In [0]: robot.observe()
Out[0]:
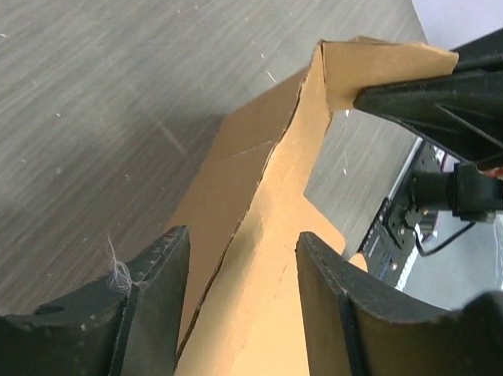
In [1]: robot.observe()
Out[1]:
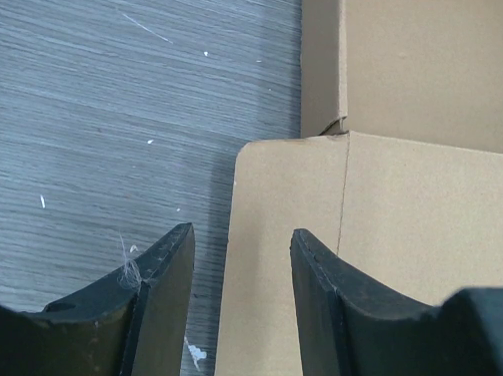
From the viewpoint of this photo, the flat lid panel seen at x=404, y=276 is 20.3 cm away.
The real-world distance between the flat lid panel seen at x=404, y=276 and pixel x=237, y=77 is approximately 16.0 cm.
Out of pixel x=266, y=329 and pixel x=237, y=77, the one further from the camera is pixel x=237, y=77.
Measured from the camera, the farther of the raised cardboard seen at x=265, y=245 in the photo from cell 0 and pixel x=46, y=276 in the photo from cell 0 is pixel x=46, y=276 in the photo from cell 0.
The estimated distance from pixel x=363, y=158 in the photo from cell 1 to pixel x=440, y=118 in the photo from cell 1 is 13.0 cm.
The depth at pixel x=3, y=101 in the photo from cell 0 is 26.7 cm.
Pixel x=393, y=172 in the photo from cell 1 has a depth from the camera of 20.5 cm.
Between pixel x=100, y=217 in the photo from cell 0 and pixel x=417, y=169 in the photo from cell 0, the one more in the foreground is pixel x=100, y=217 in the photo from cell 0.
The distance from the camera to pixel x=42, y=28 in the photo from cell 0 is 28.4 cm.
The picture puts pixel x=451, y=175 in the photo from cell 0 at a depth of 58.7 cm.
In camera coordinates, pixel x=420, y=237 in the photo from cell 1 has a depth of 20.5 cm.
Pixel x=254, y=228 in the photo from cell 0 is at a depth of 15.6 cm.
